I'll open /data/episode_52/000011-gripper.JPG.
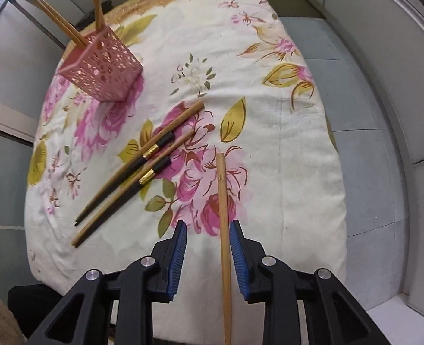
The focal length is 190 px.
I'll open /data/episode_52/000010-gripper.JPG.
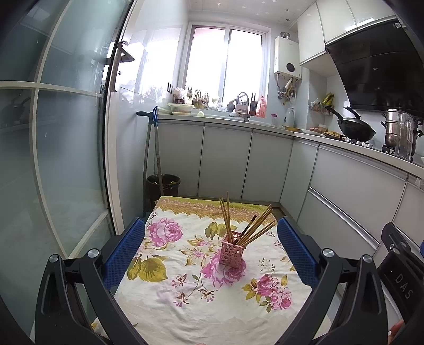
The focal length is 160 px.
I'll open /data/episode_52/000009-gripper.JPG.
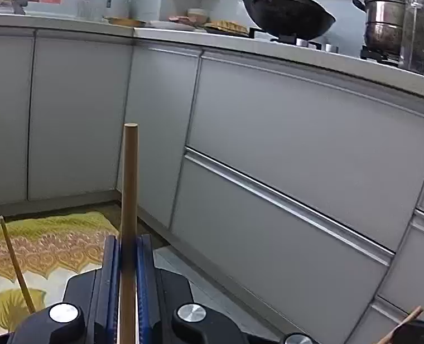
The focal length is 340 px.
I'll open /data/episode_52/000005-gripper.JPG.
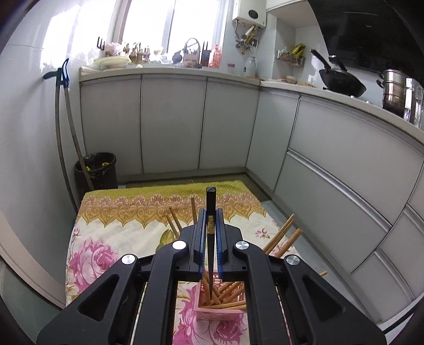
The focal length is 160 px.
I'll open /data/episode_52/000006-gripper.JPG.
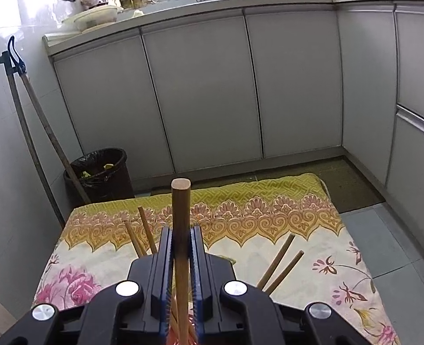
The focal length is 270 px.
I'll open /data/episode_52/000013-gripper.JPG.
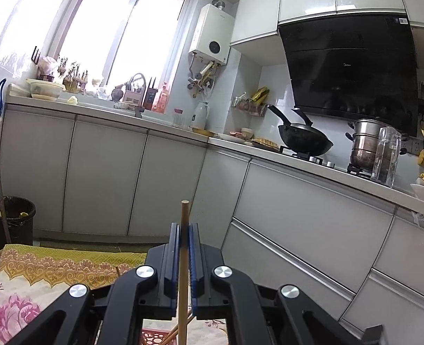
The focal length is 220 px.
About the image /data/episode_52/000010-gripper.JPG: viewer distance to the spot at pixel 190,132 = 129.0cm
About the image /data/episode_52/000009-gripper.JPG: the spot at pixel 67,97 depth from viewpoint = 114.5cm
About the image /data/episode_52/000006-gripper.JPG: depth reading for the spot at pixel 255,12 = 89.4cm
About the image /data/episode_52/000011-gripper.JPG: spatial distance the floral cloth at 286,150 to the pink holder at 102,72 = 23.1cm
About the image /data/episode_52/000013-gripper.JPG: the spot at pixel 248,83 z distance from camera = 172.3cm
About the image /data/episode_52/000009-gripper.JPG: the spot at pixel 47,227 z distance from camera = 65.4cm
